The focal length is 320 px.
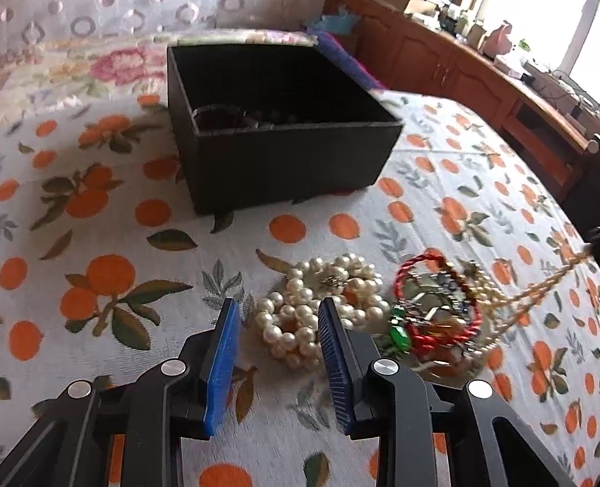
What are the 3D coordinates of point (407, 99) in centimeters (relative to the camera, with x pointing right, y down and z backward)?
(13.7, -17.7, -34.9)

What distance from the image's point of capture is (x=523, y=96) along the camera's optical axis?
93.1 centimetres

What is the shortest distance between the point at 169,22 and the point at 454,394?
2.128 meters

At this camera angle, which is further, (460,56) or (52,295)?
(460,56)

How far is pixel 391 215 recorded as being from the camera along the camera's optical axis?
21.3 cm

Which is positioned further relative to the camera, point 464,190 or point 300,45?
point 464,190

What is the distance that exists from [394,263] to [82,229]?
185 millimetres

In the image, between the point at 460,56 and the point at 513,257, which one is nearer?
the point at 513,257

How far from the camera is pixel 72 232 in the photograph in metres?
0.145

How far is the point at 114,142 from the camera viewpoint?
19.2 cm

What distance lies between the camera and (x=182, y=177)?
0.188 meters

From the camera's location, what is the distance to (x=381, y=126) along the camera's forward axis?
172mm

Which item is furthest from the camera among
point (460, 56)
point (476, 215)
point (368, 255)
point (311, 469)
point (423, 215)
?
point (460, 56)

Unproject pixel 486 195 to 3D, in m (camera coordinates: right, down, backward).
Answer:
(0.181, -0.044, -0.267)

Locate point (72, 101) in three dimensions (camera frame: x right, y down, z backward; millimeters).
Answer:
(-562, -350, -580)

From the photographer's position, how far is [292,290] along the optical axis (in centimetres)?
15.1

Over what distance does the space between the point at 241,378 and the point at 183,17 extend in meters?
2.085

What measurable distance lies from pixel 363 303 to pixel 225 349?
84mm

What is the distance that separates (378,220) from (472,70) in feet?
4.483

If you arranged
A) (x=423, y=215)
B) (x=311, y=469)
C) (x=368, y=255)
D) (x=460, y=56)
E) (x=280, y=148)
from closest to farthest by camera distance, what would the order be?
(x=311, y=469)
(x=280, y=148)
(x=368, y=255)
(x=423, y=215)
(x=460, y=56)

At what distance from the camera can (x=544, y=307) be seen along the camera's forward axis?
20.1 centimetres

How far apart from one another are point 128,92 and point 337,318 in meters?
0.877

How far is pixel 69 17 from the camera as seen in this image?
1.095 metres
